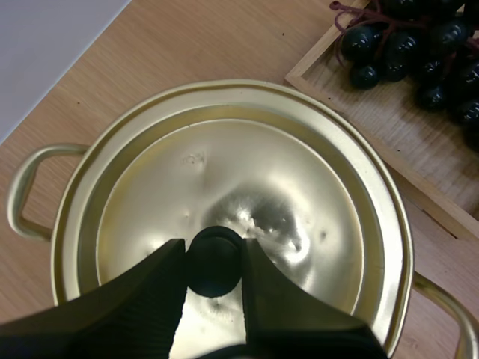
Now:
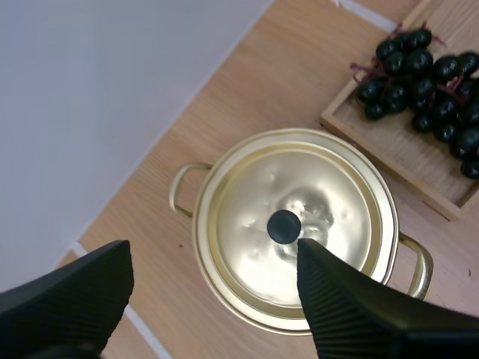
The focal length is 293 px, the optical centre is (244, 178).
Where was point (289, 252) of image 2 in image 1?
[225, 301]
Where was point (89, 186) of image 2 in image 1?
out of view
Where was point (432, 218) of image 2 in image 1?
[434, 233]
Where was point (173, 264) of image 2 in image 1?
hidden
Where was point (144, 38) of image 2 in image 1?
out of view
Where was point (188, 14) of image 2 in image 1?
out of view
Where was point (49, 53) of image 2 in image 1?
out of view
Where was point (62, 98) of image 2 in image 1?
out of view
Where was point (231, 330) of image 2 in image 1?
out of view
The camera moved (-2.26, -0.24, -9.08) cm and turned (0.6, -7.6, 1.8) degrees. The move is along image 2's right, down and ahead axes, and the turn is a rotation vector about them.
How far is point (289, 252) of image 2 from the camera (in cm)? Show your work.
Same point in image 1: (225, 301)
Lens distortion: small
With the camera's turn undone = (225, 301) rotated by (-0.6, 7.6, -1.8) degrees = (268, 305)
Disparity in y = 305 - 252 = 53 px
Pixels from centre = 305 - 178 = 127 px
Depth = (focal length × move down - pixels from centre × move ahead) / disparity = (293 × (-0.24) - 127 × (-9.08)) / 53 = (-70.32 - (-1153.16)) / 53 = 1082.84 / 53 = 20.4 cm
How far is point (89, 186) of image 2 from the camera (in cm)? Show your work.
Same point in image 1: out of view, so can't triangulate
Estimated depth ≈ 32.3 cm
